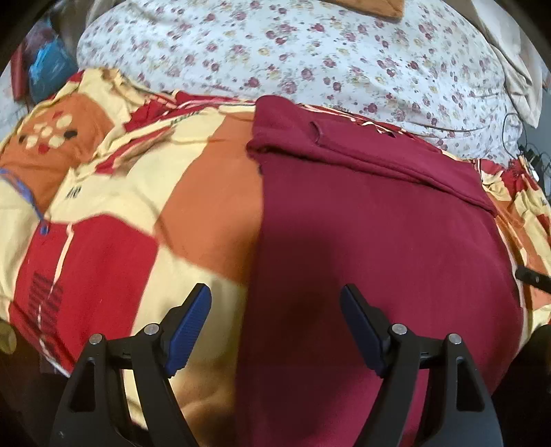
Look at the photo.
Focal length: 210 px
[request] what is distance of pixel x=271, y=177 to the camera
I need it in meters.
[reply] 0.186m
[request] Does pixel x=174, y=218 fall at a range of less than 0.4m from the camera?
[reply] yes
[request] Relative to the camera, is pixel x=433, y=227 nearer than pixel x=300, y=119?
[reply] yes
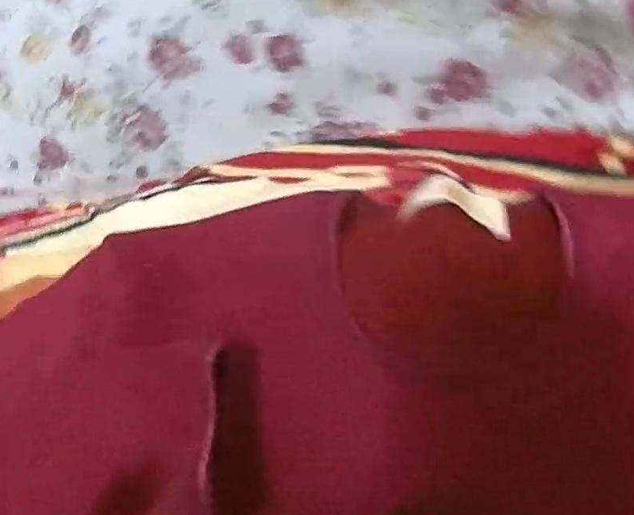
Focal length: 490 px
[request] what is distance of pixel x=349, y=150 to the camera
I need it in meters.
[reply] 0.254m
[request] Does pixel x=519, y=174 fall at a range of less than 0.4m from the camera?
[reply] yes
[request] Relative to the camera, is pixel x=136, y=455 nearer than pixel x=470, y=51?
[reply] yes
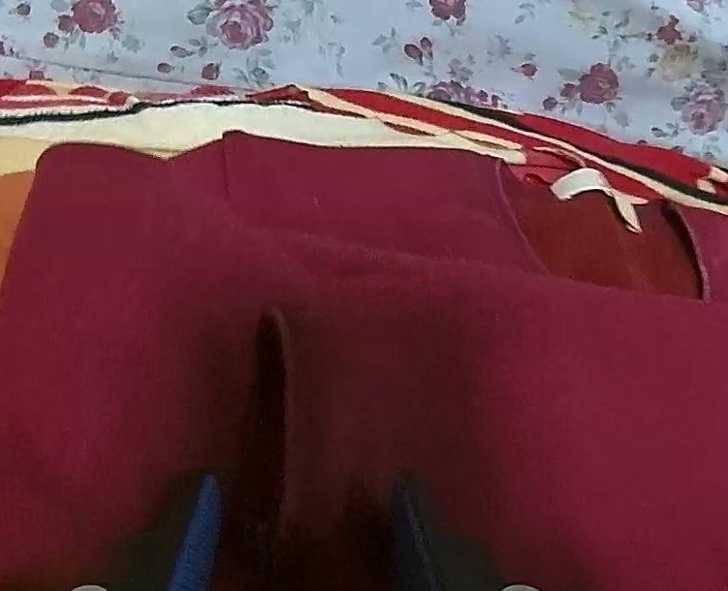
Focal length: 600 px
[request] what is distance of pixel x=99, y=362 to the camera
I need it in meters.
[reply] 0.130m
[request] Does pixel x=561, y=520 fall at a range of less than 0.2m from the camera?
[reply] yes
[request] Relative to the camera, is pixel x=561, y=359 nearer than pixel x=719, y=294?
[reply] yes
